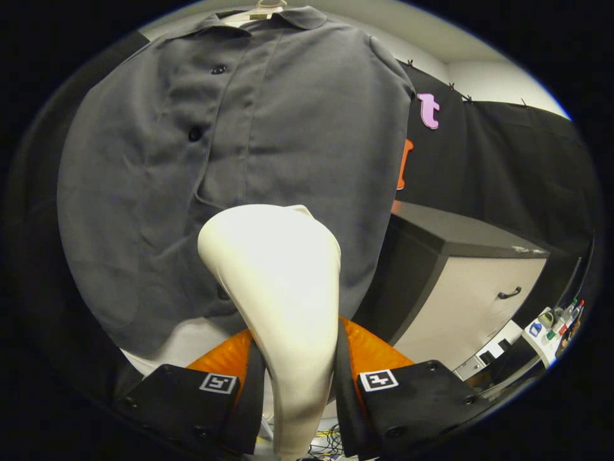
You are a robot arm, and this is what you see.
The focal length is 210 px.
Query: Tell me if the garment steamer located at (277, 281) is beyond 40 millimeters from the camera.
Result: yep
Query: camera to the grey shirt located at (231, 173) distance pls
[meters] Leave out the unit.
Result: 0.184
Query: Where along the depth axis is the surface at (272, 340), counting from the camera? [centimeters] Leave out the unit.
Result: 9.4
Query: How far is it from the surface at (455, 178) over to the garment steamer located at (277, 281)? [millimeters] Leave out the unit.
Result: 1442
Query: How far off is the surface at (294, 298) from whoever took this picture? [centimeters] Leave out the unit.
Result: 10.6
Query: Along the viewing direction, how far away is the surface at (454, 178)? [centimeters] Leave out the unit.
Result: 107.7
